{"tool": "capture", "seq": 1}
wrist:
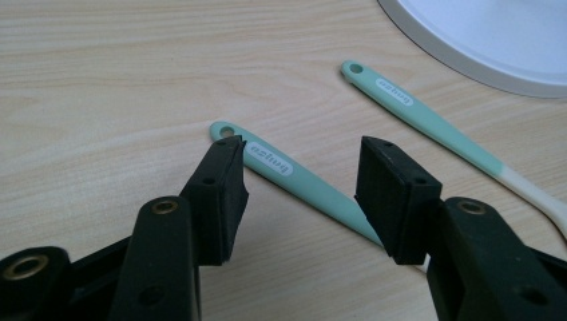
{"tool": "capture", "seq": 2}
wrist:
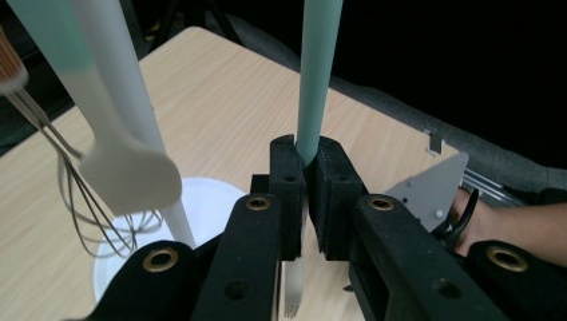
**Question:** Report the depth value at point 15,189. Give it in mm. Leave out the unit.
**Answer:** 372

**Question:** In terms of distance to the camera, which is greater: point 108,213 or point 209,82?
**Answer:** point 209,82

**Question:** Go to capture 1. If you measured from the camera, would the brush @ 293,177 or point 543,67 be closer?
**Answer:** brush @ 293,177

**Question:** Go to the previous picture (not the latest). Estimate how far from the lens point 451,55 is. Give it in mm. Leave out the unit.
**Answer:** 189

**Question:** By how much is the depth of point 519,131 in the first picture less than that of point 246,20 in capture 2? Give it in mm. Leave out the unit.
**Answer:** 1317

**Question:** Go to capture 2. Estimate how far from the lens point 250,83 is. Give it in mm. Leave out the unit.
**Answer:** 539

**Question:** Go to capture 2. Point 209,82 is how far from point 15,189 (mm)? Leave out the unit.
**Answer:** 318

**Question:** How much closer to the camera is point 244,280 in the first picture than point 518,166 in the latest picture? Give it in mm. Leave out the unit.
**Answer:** 1213

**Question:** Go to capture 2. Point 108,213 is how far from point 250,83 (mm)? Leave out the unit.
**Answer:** 316

